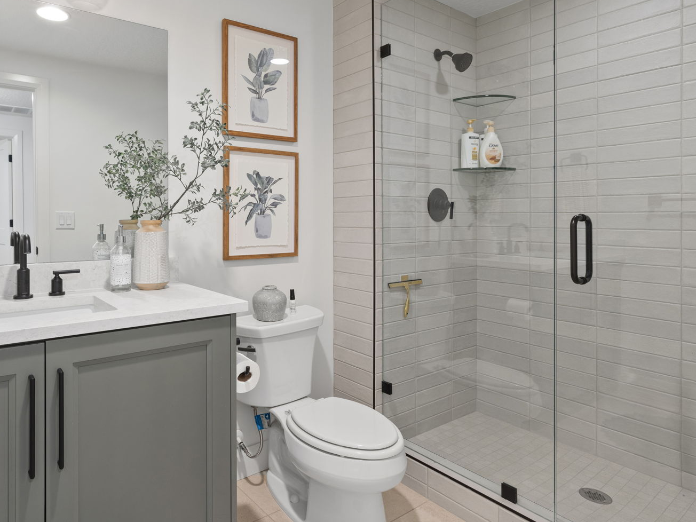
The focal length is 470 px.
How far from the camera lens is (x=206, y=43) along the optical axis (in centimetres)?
198

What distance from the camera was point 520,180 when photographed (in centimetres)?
201

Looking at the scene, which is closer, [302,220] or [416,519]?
[416,519]

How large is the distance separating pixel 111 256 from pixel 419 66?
1.64m

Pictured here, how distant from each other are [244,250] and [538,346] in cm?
132

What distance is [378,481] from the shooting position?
169cm

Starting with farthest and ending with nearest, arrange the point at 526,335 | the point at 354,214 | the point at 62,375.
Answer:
the point at 354,214 > the point at 526,335 > the point at 62,375

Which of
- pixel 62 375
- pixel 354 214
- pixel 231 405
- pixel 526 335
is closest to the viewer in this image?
pixel 62 375

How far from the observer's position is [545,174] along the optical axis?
193 centimetres

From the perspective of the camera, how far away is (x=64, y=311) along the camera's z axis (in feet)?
5.04

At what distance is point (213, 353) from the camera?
145 cm

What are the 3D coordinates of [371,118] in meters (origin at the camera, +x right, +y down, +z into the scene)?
(0.10, -0.72, 2.32)

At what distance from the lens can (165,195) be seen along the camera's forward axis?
6.27ft

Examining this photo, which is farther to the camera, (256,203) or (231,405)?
(256,203)

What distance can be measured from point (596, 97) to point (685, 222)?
0.52 m

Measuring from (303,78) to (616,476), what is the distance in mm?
2158

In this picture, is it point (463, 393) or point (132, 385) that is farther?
point (463, 393)

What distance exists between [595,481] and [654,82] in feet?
4.67

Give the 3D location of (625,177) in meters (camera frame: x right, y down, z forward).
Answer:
(0.96, -0.31, 1.81)

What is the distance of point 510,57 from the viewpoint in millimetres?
1980

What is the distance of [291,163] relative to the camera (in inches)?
93.1

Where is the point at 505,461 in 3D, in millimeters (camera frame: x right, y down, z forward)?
(611, 802, 2100)

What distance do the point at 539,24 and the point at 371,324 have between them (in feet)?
4.86
